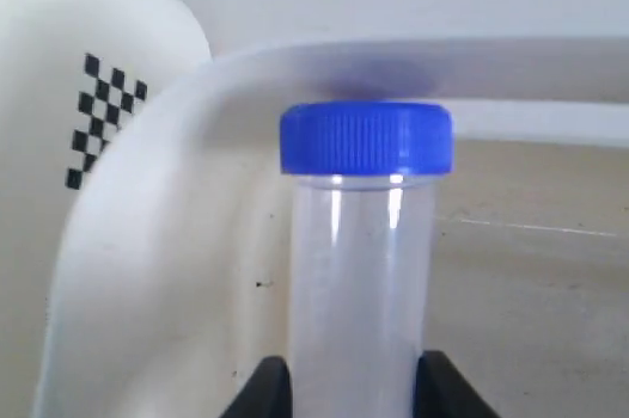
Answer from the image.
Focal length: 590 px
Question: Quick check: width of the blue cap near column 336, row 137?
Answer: 1.1 cm

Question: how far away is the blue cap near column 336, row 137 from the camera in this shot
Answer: 9.4 cm

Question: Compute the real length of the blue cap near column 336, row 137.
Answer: 3.0 cm

